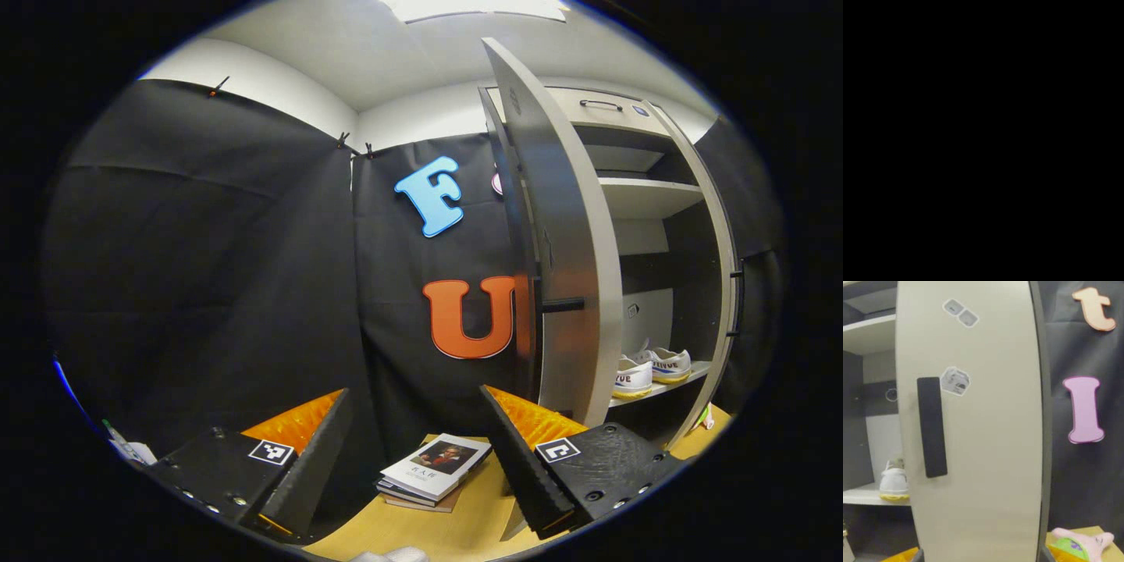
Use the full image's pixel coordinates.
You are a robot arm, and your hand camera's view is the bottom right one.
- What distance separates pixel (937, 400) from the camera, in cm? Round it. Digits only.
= 33
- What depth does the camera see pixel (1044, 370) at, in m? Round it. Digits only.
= 0.45
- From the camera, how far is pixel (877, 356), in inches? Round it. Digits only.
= 28
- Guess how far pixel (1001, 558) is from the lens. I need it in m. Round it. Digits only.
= 0.42
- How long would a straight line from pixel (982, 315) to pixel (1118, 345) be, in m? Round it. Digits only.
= 0.85
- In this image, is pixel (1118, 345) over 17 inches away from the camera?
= yes
